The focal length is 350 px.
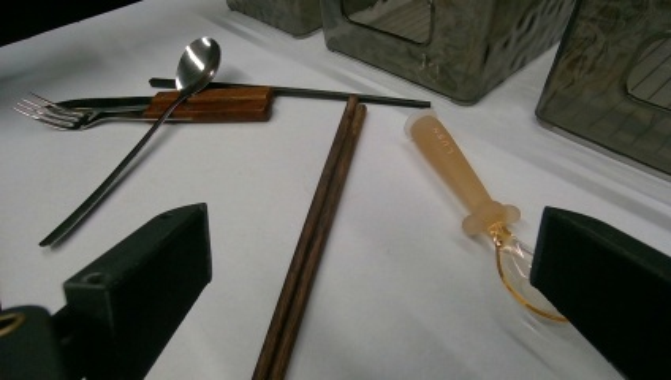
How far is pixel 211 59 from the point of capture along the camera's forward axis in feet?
0.857

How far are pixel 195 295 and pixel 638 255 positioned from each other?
94mm

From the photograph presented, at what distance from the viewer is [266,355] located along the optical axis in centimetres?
13.1

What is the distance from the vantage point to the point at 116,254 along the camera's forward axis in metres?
0.065

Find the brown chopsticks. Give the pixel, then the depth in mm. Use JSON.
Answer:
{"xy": [317, 230], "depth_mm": 168}

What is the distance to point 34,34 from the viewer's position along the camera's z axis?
44.8cm

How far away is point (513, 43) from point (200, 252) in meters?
0.222

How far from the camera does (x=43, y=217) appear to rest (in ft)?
0.671

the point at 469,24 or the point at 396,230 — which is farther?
the point at 469,24

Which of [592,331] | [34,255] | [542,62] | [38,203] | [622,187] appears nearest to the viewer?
[592,331]

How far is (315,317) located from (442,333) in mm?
50

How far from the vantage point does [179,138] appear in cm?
24.0

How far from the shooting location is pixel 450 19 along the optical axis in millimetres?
194

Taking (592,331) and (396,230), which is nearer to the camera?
(592,331)

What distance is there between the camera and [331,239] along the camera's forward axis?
166 millimetres

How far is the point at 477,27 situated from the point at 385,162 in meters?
0.089

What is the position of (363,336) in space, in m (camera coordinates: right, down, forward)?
(0.011, 0.057, 0.134)

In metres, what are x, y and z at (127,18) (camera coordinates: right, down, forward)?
(-0.265, -0.219, 0.435)

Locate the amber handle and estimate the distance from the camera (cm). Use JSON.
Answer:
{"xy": [458, 171], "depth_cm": 17.1}
